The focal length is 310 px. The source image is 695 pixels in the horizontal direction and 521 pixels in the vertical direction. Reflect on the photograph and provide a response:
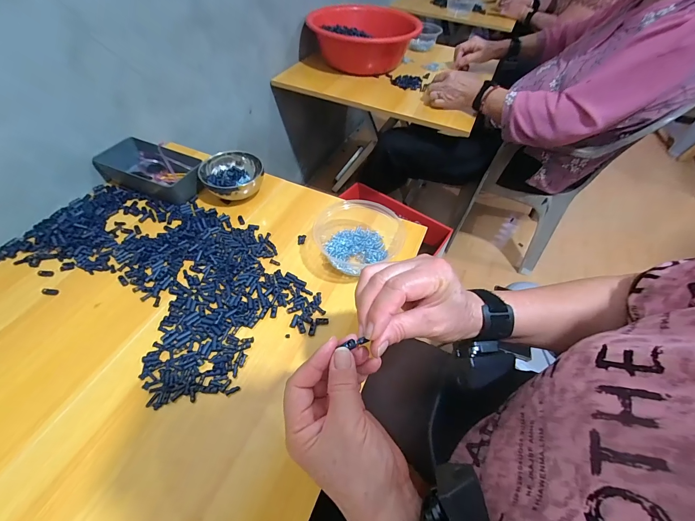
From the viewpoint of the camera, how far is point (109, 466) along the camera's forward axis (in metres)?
0.319

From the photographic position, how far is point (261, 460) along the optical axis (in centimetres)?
33.1

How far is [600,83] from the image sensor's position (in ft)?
2.028

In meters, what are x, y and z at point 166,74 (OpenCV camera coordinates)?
(-0.377, -0.388, 0.640)

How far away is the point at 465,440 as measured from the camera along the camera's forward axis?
0.379 m

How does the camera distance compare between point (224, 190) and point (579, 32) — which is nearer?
point (224, 190)

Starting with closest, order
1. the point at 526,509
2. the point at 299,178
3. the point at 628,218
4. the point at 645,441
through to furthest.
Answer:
the point at 645,441
the point at 526,509
the point at 299,178
the point at 628,218

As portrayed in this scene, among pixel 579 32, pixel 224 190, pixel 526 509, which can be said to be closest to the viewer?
pixel 526 509

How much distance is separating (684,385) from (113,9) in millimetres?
837

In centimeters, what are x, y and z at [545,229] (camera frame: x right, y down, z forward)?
(63.5, -9.8, 98.3)

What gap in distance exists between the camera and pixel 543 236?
995 mm

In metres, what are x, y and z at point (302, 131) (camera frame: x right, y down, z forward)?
(-0.208, -0.594, 1.414)

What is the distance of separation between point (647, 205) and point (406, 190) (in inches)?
45.33

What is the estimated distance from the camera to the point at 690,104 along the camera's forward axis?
63.6 centimetres

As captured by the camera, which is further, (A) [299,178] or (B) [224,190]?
(A) [299,178]

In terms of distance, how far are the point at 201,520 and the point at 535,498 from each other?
0.981 feet

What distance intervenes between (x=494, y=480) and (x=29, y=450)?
469mm

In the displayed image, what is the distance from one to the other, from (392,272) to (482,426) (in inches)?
10.09

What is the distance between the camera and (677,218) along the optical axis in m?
1.425

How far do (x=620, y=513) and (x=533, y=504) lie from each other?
0.065m

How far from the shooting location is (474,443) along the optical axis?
364mm

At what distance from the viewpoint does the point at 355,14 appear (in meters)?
0.996

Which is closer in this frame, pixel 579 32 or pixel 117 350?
pixel 117 350
